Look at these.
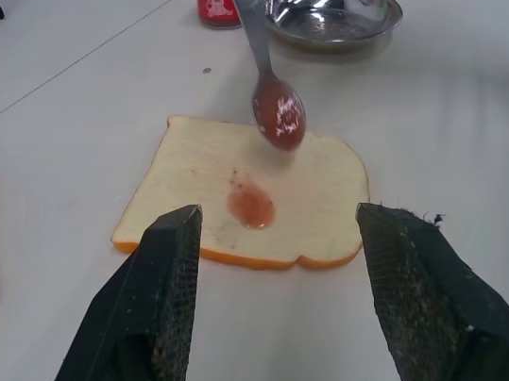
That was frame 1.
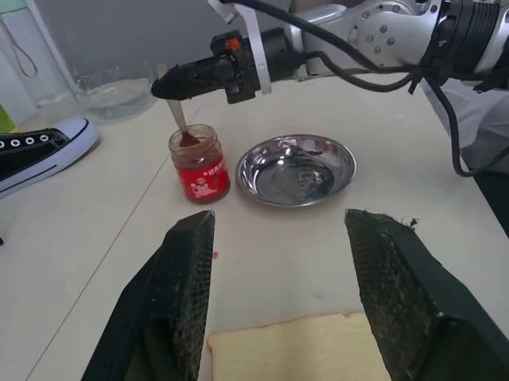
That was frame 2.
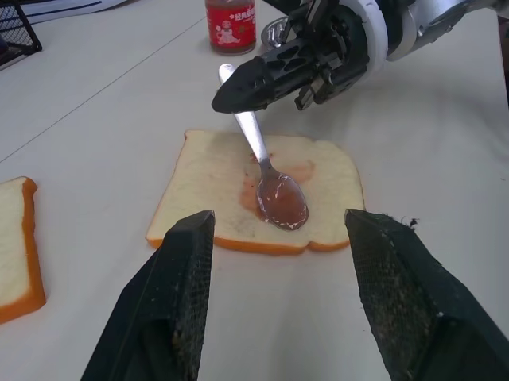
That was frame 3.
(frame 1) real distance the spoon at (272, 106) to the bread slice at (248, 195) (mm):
53
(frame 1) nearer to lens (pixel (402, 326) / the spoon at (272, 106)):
pixel (402, 326)
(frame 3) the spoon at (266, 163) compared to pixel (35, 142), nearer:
spoon at (266, 163)
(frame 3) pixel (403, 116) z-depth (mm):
292
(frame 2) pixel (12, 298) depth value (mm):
316
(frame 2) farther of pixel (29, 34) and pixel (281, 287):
pixel (29, 34)
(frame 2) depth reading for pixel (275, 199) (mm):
360
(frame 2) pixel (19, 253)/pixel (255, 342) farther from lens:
pixel (19, 253)
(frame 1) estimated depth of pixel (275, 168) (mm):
236
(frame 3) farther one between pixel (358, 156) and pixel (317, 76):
pixel (358, 156)
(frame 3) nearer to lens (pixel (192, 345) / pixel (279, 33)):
pixel (192, 345)
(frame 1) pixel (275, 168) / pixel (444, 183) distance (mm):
111
